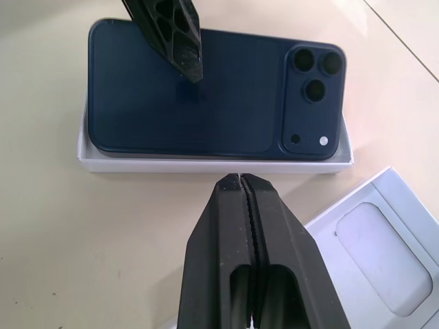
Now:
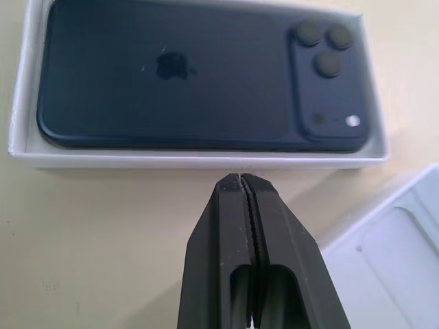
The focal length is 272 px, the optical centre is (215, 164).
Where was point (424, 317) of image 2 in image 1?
[391, 289]
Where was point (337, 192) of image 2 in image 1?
[317, 191]
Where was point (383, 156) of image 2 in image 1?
[350, 161]
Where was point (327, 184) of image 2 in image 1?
[309, 185]
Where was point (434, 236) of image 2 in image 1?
[397, 225]
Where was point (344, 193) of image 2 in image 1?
[323, 192]
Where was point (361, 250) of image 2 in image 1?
[336, 234]
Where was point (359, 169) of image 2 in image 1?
[335, 173]
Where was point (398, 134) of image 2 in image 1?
[366, 146]
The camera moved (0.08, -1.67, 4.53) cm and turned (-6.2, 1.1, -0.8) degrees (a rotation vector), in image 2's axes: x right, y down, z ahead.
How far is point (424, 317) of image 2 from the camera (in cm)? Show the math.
Match in image 1: (391, 289)
Lens distortion: small
Without the rotation = (391, 289) rotated by (6.2, -1.1, 0.8) degrees = (375, 256)
Disparity in y = 256 - 317 = -61 px
Pixels from centre = 256 - 164 = 92 px
Depth = (focal length * move down - pixels from centre * move ahead) / disparity = (272 * (-1.67) - 92 * 4.53) / (-61) = (-454.24 - 416.76) / (-61) = -871 / (-61) = 14.3 cm
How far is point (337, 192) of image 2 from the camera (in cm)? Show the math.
Match in image 1: (317, 191)
Lens distortion: small
Without the rotation = (317, 191) rotated by (6.2, -1.1, 0.8) degrees = (310, 163)
Disparity in y = 163 - 192 = -29 px
Pixels from centre = 163 - 164 = -1 px
Depth = (focal length * move down - pixels from centre * move ahead) / disparity = (272 * (-1.67) - (-1) * 4.53) / (-29) = (-454.24 - (-4.53)) / (-29) = -449.71 / (-29) = 15.5 cm
